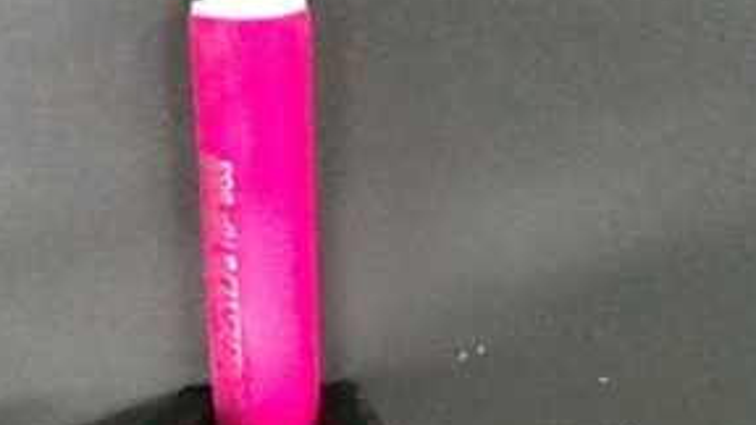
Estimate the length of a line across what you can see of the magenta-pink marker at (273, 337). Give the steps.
Physical span ≈ 1.5 cm
Endpoints: (207, 339), (318, 336)
Span in the image = √((318 - 207)² + (339 - 336)²) = 111 px
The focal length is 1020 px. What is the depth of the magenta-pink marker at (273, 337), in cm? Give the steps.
Distance from the camera = focal length × physical span / span in the image = 1020 × 1.5 / 111 = 13.8 cm
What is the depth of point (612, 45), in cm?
14.8
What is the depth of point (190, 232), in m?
0.147
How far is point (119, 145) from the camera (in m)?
0.143
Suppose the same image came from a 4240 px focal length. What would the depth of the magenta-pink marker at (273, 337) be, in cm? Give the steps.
Distance from the camera = focal length × physical span / span in the image = 4240 × 1.5 / 111 = 57.3 cm
